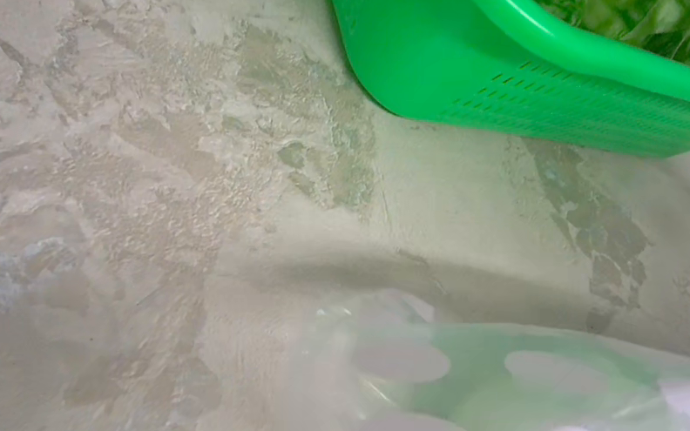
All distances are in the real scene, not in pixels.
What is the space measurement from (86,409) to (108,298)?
0.111ft

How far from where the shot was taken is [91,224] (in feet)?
0.626

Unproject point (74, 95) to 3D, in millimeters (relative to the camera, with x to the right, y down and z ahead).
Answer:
(-95, -38, 208)

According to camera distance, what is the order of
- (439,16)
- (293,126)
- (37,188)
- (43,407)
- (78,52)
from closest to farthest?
1. (43,407)
2. (37,188)
3. (78,52)
4. (439,16)
5. (293,126)

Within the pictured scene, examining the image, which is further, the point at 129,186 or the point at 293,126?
the point at 293,126

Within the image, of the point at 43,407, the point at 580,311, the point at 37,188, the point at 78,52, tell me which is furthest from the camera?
the point at 580,311

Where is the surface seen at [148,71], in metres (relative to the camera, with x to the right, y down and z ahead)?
(-0.076, -0.050, 0.230)

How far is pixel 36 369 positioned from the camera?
0.163 m

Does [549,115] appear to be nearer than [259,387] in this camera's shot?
No

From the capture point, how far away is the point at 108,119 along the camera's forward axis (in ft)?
0.693

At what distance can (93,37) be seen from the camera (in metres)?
0.223

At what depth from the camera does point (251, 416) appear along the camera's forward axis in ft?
0.626

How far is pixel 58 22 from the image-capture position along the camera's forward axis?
0.713ft

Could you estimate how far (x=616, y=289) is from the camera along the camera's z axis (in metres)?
0.349

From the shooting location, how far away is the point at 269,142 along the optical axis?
9.76 inches

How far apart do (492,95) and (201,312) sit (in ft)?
0.535

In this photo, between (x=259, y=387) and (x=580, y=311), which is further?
(x=580, y=311)

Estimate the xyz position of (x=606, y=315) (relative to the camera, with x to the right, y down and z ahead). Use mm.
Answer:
(148, 55, 331)

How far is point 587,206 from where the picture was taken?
1.214ft

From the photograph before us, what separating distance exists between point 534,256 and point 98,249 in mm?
223

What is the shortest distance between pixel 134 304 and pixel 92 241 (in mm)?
23

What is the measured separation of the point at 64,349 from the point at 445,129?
218mm

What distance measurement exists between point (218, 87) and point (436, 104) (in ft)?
0.330
